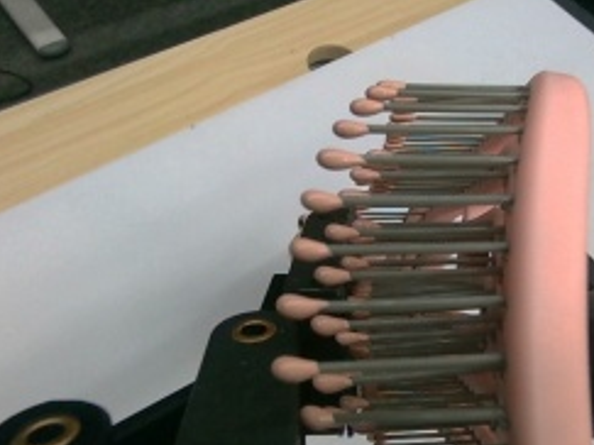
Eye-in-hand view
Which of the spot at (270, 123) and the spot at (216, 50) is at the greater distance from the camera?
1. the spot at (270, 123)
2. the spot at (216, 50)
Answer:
2
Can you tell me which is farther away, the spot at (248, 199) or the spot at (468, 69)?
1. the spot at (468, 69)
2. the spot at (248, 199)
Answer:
1
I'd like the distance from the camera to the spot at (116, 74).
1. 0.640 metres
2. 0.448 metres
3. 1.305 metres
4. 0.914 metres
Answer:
2
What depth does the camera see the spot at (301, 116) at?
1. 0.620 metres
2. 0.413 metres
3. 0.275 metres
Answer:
2
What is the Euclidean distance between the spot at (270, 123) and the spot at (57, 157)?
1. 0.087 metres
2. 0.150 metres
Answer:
2
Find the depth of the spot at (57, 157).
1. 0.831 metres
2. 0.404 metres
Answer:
2
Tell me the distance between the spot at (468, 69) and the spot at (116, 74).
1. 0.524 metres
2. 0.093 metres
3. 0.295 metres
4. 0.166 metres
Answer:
3
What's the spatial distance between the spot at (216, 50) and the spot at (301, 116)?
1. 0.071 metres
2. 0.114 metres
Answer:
2
